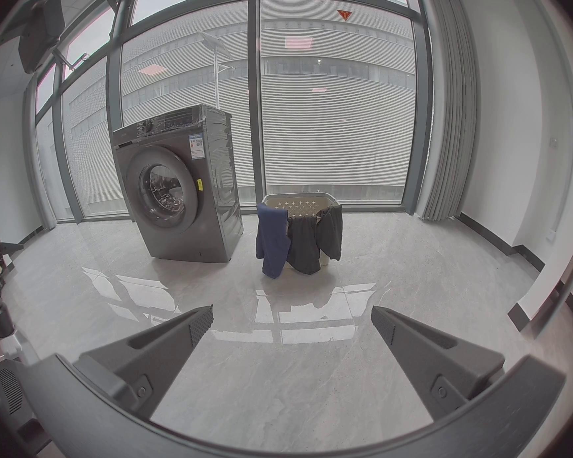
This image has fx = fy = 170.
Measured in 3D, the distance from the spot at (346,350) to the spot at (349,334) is 68mm.
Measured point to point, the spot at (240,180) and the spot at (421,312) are 1564mm apart.
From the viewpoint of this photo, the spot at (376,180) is 1506mm away.
